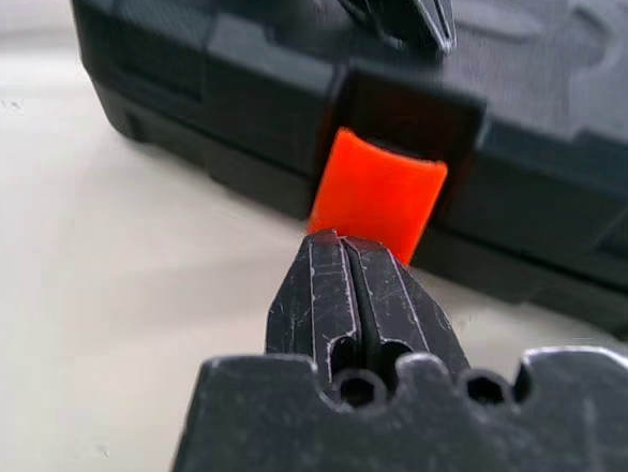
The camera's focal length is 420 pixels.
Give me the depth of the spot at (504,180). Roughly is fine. It's about 10 cm away.
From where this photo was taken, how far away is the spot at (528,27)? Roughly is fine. It's about 13 cm away.
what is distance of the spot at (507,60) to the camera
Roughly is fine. It's about 12 cm away.
